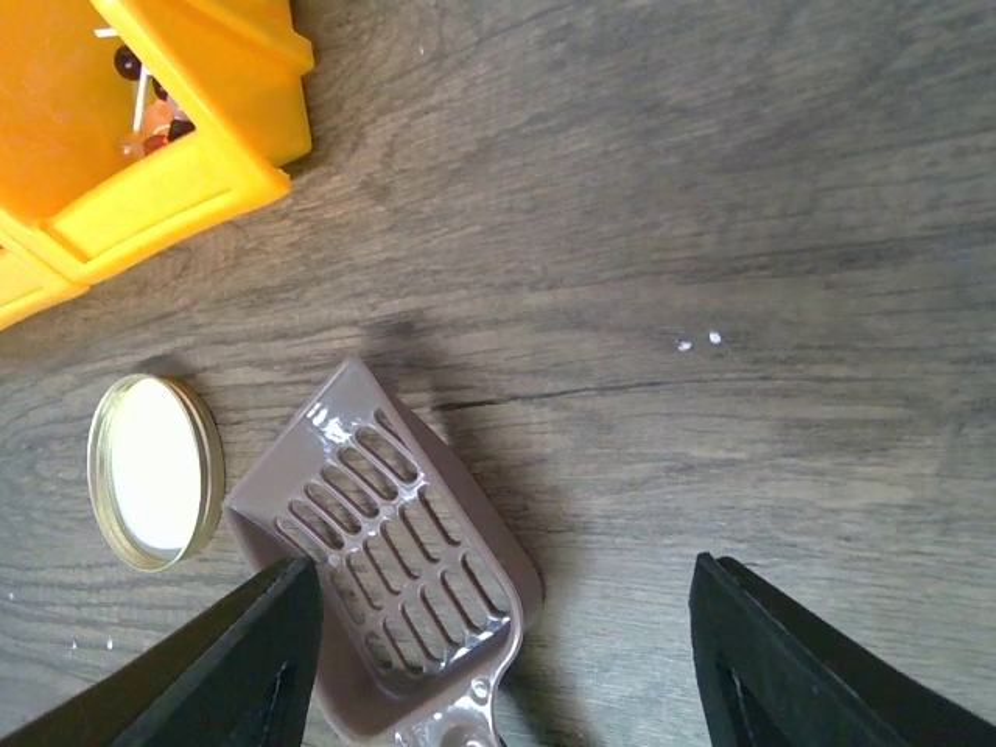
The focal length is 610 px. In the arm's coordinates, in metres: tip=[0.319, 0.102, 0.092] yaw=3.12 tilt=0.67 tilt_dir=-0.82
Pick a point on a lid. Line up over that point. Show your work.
Lid: pixel (153, 452)
Where the gripper would land: (646, 508)
Offset right in the image ≈ -0.222 m
Offset up in the image ≈ 0.002 m
Image right, in the arm's axes = (cos(yaw), sin(yaw)) = (cos(3.12), sin(3.12)) = (-1.000, 0.022)
Image up, in the arm's axes = (-sin(yaw), cos(yaw)) = (-0.022, -1.000)
Move = offset right × image right + offset up × image up = -0.222 × (-1.000, 0.022) + 0.002 × (-0.022, -1.000) = (0.222, -0.007) m
New position = tip + move = (0.319, 0.102) + (0.222, -0.007) = (0.541, 0.095) m
Distance to move = √(0.222² + (-0.007)²) = 0.222 m
Lined up already (within 0.02 m)? 0.222 ≥ 0.02, so no
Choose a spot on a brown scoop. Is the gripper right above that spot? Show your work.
Brown scoop: pixel (430, 584)
Where the gripper would land: (646, 508)
Offset right in the image ≈ -0.071 m
Offset up in the image ≈ -0.032 m
Image right, in the arm's axes = (cos(yaw), sin(yaw)) = (cos(3.12), sin(3.12)) = (-1.000, 0.022)
Image up, in the arm's axes = (-sin(yaw), cos(yaw)) = (-0.022, -1.000)
Move = offset right × image right + offset up × image up = -0.071 × (-1.000, 0.022) + (-0.032) × (-0.022, -1.000) = (0.072, 0.030) m
New position = tip + move = (0.319, 0.102) + (0.072, 0.030) = (0.391, 0.132) m
Distance to move = √(0.072² + 0.030²) = 0.078 m
Lined up (within 0.02 m)? 0.078 ≥ 0.02, so no
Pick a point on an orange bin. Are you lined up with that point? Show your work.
Orange bin: pixel (84, 210)
Where the gripper would land: (646, 508)
Offset right in the image ≈ -0.189 m
Offset up in the image ≈ 0.095 m
Image right, in the arm's axes = (cos(yaw), sin(yaw)) = (cos(3.12), sin(3.12)) = (-1.000, 0.022)
Image up, in the arm's axes = (-sin(yaw), cos(yaw)) = (-0.022, -1.000)
Move = offset right × image right + offset up × image up = -0.189 × (-1.000, 0.022) + 0.095 × (-0.022, -1.000) = (0.187, -0.099) m
New position = tip + move = (0.319, 0.102) + (0.187, -0.099) = (0.506, 0.003) m
Distance to move = √(0.187² + (-0.099)²) = 0.212 m
Lined up (within 0.02 m)? 0.212 ≥ 0.02, so no
